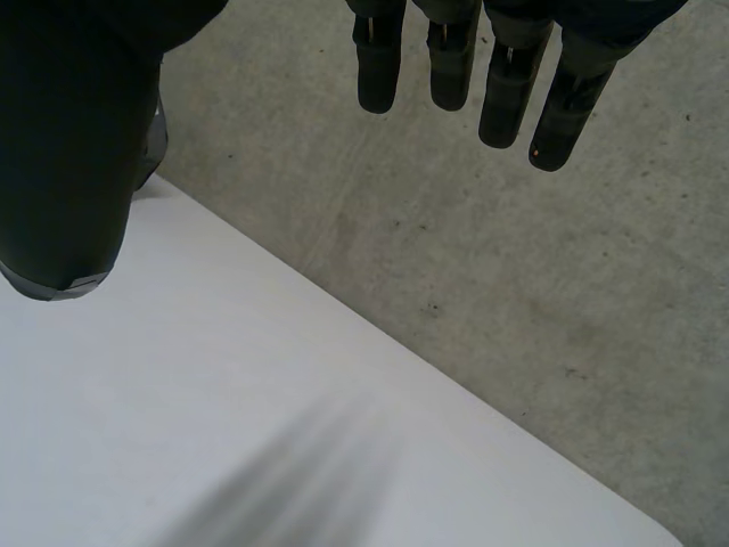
<question>Please report the distance between the lens and point <648, 279>. Give it in meters. Round it.</question>
<answer>0.56</answer>
<question>Okay, point <243, 246> versus point <322, 486>: which one's closer to the camera?</question>
<answer>point <322, 486></answer>
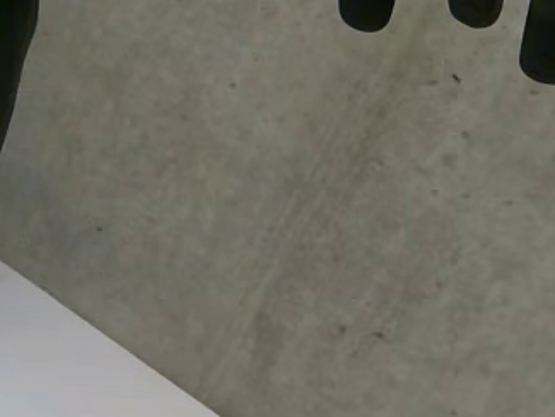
<question>Please report the distance between the lens and point <340, 24>. Give it in meters. Round it.</question>
<answer>0.71</answer>
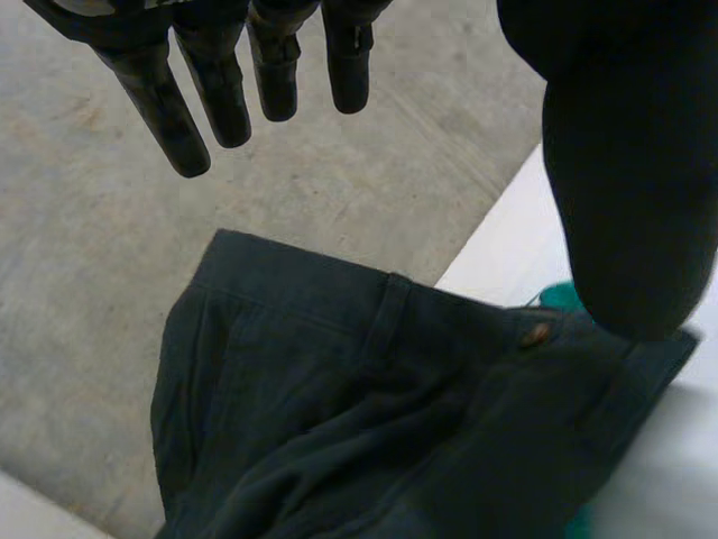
<question>Please report the distance between the lens and point <438, 206>. Give it in meters. Round it.</question>
<answer>0.54</answer>
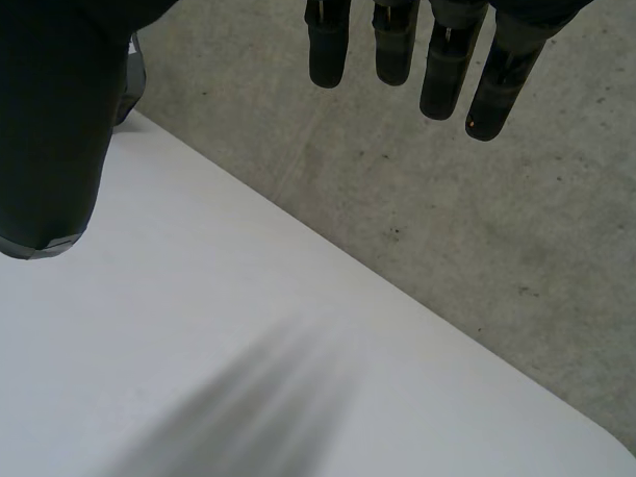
<question>Please report the distance between the lens and point <224, 325>. Give it in meters. Round it.</question>
<answer>0.36</answer>
